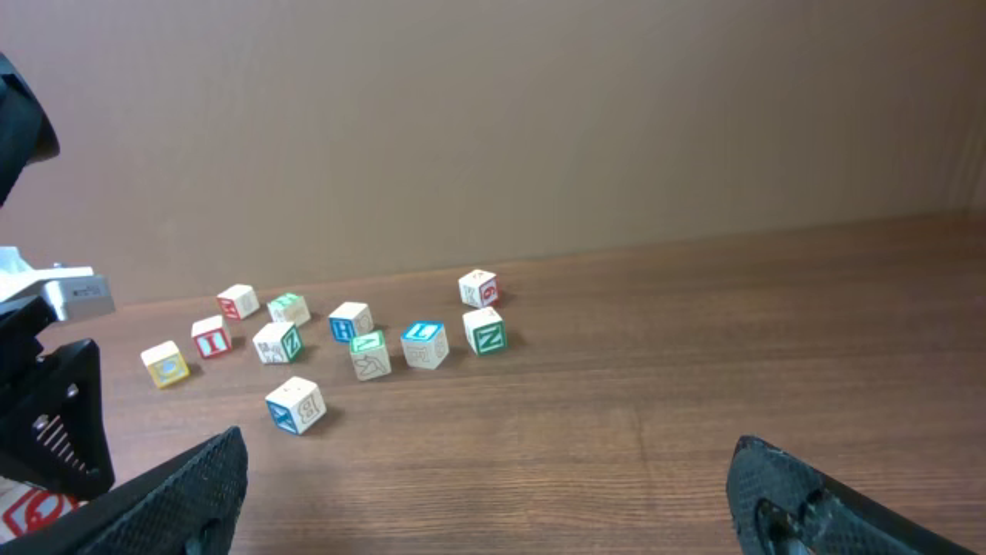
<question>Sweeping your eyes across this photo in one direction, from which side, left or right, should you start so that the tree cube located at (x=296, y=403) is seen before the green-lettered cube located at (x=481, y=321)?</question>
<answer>left</answer>
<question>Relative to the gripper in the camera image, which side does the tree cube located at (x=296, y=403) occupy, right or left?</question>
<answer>left</answer>
